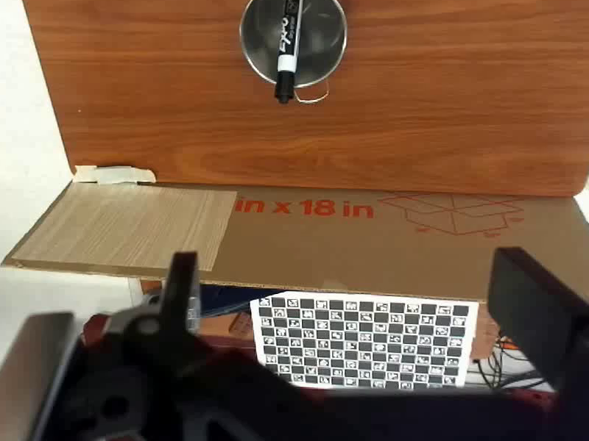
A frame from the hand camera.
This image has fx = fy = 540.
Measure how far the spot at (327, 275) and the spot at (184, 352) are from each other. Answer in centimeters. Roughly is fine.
43 cm
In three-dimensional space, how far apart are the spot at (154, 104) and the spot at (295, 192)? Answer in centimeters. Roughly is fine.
19 cm
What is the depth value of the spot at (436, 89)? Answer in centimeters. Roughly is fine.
56 cm
